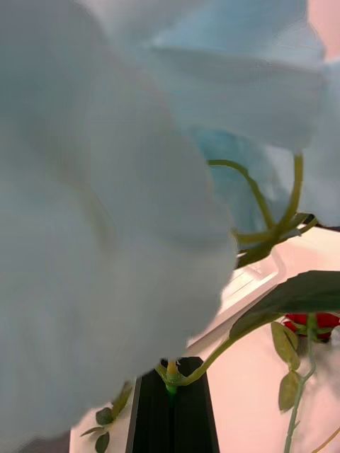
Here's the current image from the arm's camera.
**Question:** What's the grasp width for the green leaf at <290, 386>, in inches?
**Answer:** 1 inch

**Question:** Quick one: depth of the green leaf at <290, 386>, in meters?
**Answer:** 0.40 meters

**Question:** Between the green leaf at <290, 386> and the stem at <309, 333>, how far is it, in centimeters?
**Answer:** 9 centimeters

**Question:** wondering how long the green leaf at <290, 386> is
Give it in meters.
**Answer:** 0.06 meters

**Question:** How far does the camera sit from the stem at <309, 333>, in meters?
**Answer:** 0.44 meters

